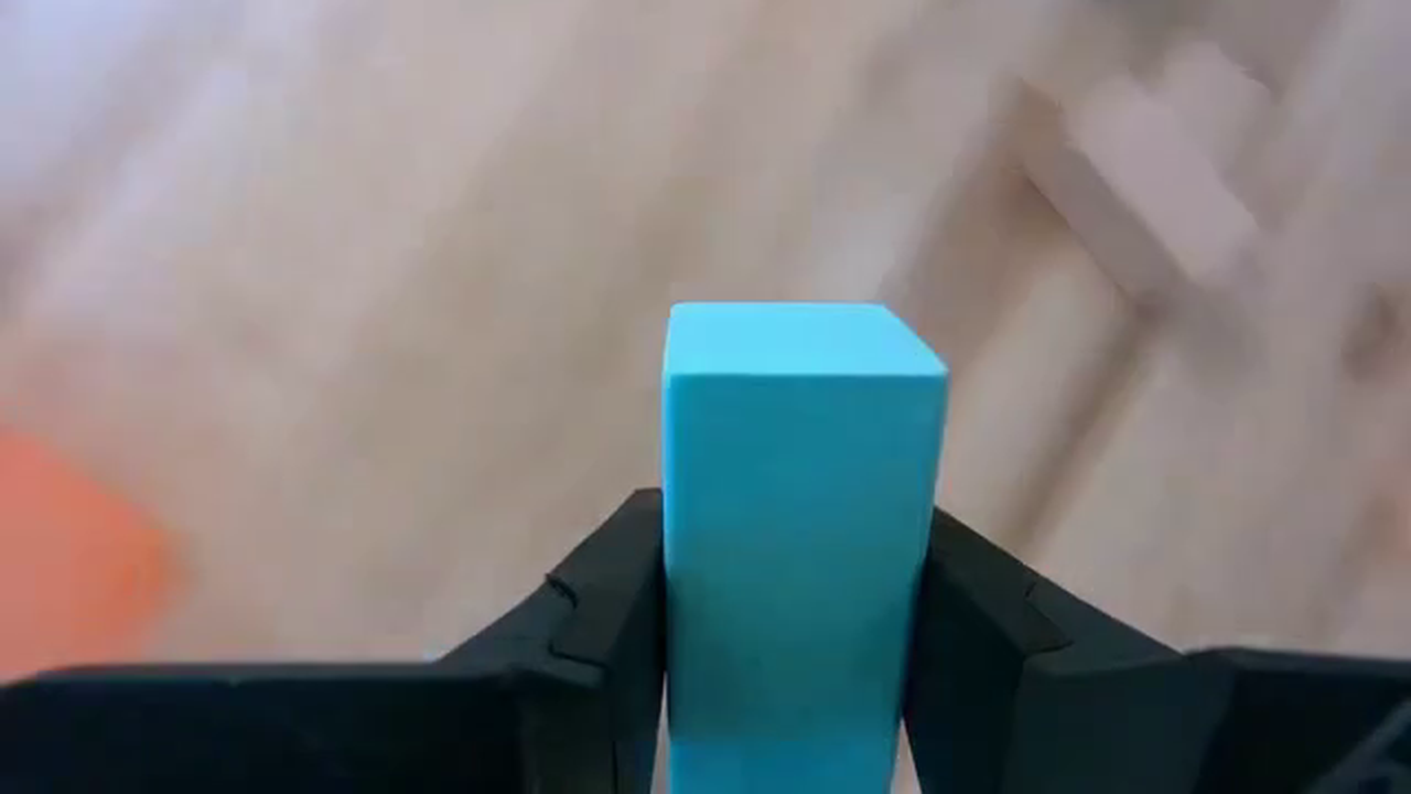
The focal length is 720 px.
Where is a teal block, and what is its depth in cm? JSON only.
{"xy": [801, 382], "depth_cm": 7.4}
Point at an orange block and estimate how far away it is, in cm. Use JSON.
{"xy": [84, 561], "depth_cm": 21.3}
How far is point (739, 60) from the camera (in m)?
0.237
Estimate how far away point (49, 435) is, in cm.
21.5
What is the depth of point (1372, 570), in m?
0.238
